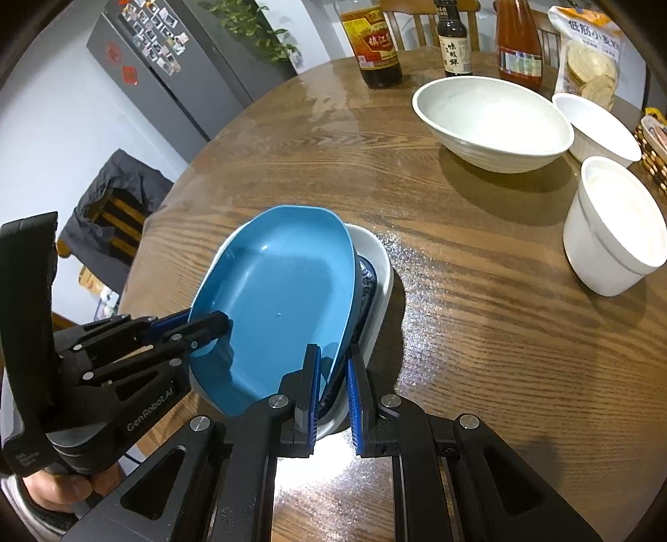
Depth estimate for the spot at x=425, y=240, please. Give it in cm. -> ~17 cm
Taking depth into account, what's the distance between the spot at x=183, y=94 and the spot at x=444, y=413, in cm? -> ~153 cm
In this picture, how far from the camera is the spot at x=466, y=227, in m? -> ~0.17 m
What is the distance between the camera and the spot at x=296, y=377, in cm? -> ~10 cm
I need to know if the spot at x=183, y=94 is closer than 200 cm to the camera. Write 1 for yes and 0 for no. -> 1
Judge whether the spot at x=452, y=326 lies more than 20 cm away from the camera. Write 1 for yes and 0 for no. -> 0
